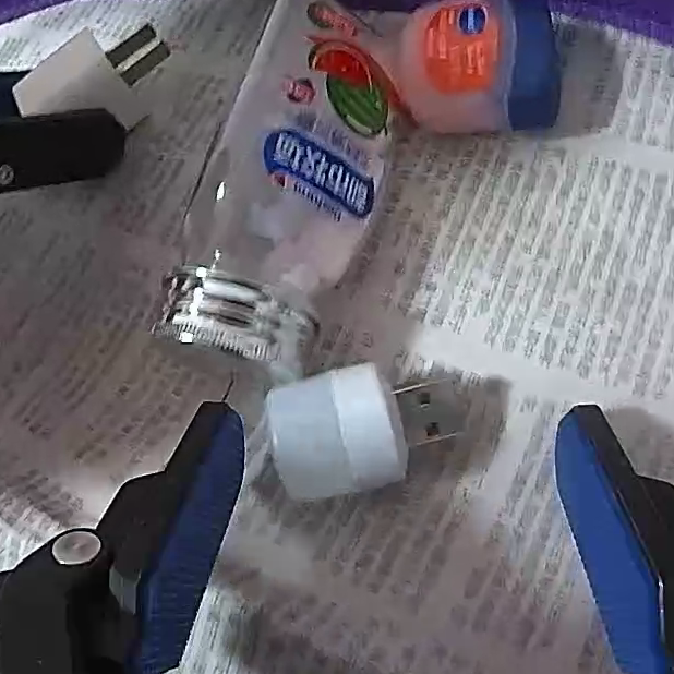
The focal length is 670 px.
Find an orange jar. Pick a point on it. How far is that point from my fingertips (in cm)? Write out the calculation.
Where the fingertips would meet: pixel (405, 432), depth ≈ 12.9 cm
Orange jar: pixel (474, 62), depth ≈ 14.0 cm
Forward = object depth - fingertip depth = 14.0 - 12.9 = 1.1 cm
Right of the fingertips ≈ 1.5 cm
Down from the fingertips ≈ -7.6 cm
Straight-line distance = √(forward² + right² + down²) = √(1.1² + 1.5² + (-7.6)²) = 7.8 cm
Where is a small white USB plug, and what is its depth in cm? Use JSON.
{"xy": [344, 433], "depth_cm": 11.0}
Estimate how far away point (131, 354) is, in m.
0.146
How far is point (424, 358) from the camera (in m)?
0.135
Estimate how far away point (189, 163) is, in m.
0.169
